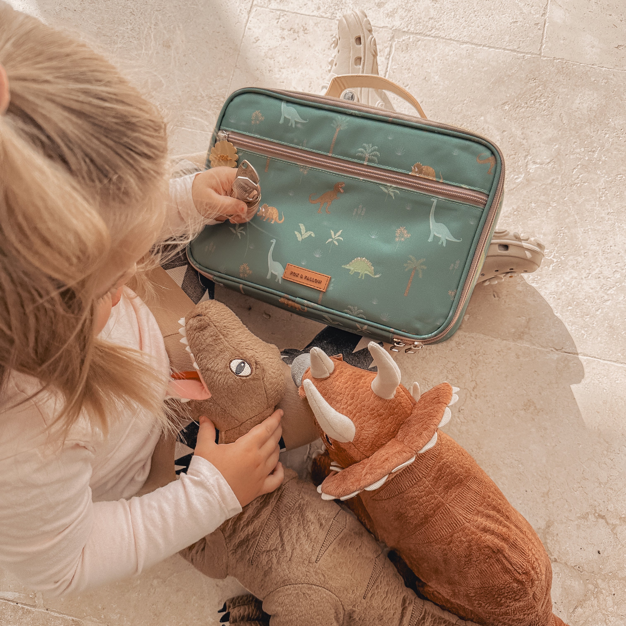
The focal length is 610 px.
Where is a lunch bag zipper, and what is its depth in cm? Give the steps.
Position in the image: (354, 170)
Endpoints: (217, 136), (486, 201)
Span in the image = √((486 − 217)² + (201 − 136)²) = 277 px
Real span ≈ 28.4 cm
Distance = focal length × real span ÷ span in the image = 610 × 28.4 ÷ 277 = 62.5 cm
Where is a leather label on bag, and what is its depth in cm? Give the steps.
Position in the image: (307, 277)
Endpoints: (285, 270), (328, 284)
Span in the image = √((328 − 285)² + (284 − 270)²) = 45 px
Real span ≈ 4.7 cm
Distance = focal length × real span ÷ span in the image = 610 × 4.7 ÷ 45 = 63.7 cm
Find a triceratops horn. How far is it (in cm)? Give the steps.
Position in the image: (329, 415)
Endpoints: (303, 382), (350, 441)
Span in the image = √((350 − 303)² + (441 − 382)²) = 75 px
Real span ≈ 6.3 cm
Distance = focal length × real span ÷ span in the image = 610 × 6.3 ÷ 75 = 51.2 cm
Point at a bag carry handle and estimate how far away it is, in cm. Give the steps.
Position in the image: (370, 84)
Endpoints: (331, 80), (419, 102)
Span in the image = √((419 − 331)² + (102 − 80)²) = 91 px
Real span ≈ 10.4 cm
Distance = focal length × real span ÷ span in the image = 610 × 10.4 ÷ 91 = 69.7 cm
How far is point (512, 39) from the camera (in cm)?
83.0
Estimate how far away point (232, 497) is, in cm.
55.2
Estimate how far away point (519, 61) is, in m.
0.826
